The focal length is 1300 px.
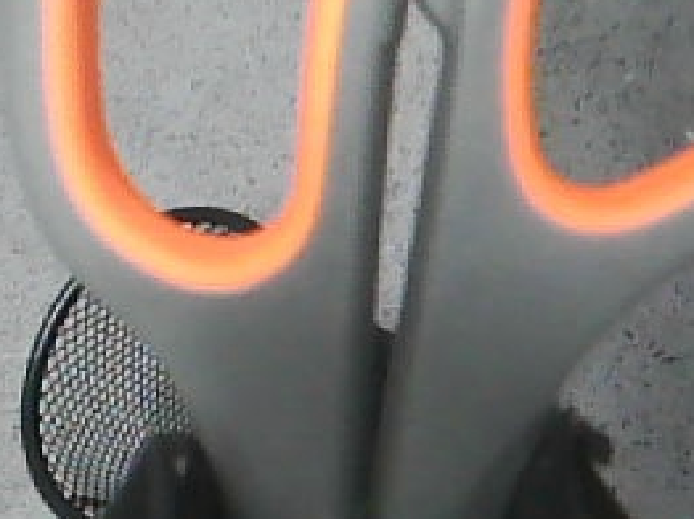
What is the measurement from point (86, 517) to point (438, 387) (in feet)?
0.791

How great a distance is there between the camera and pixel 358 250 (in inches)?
4.58

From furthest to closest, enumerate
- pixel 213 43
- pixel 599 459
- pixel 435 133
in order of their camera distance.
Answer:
pixel 213 43, pixel 599 459, pixel 435 133

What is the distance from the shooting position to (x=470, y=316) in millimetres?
118

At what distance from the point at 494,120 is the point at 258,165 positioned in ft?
1.226

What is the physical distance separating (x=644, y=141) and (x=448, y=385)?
30.2 centimetres

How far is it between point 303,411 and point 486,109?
0.106 ft

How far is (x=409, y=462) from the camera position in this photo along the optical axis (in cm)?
12.2

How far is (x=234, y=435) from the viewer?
121 millimetres

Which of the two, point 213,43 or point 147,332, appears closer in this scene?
point 147,332

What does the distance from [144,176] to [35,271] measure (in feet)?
0.189

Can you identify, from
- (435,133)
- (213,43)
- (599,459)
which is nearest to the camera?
(435,133)

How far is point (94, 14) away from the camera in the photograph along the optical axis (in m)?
0.114

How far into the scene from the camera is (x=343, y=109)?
0.371 ft

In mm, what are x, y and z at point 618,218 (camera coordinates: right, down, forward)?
(24, -4, 116)

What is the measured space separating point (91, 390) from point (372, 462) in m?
0.259

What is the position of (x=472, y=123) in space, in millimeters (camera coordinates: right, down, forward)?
(11, -12, 112)

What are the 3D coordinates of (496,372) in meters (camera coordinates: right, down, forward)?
(0.014, 0.010, 0.120)

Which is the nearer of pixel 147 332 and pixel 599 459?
pixel 147 332

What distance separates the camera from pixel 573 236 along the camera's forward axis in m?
0.116

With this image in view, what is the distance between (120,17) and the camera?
55.2cm

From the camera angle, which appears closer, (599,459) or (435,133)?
(435,133)

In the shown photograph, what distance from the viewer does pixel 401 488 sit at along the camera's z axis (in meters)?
0.123
